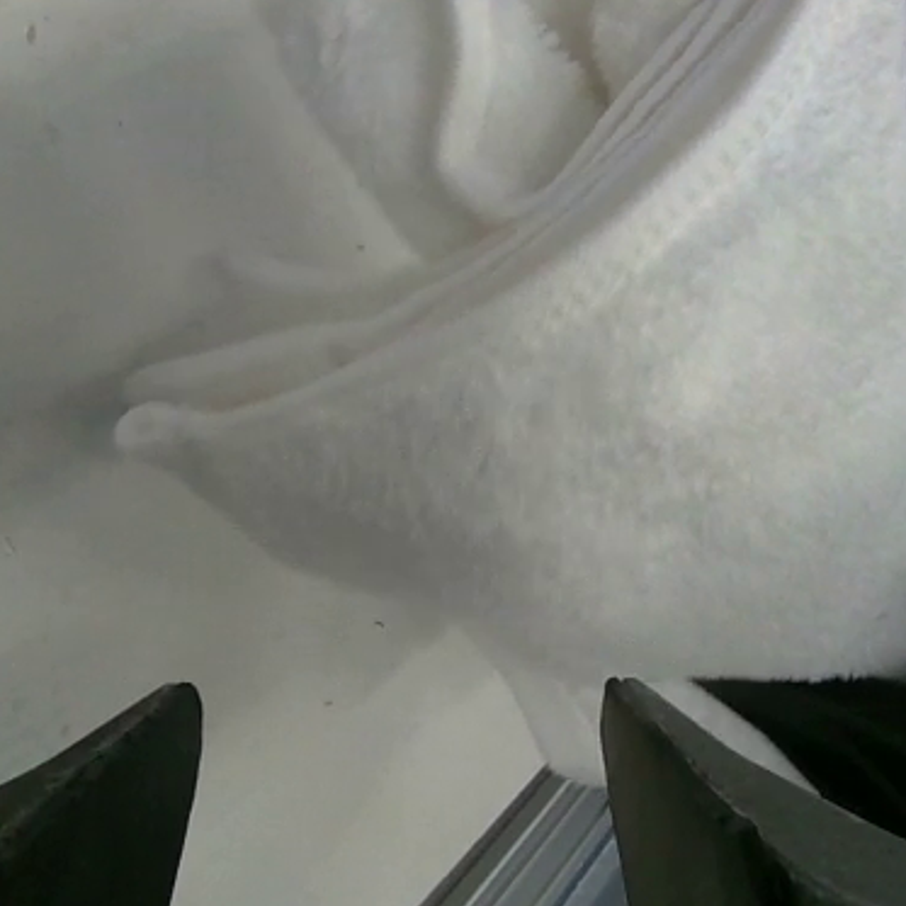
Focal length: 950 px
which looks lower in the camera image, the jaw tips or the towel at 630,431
the jaw tips

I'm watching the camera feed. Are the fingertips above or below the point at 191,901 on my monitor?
above

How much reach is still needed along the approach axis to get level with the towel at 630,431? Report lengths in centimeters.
approx. 3.2 centimeters

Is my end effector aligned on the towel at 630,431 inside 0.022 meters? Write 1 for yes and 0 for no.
0

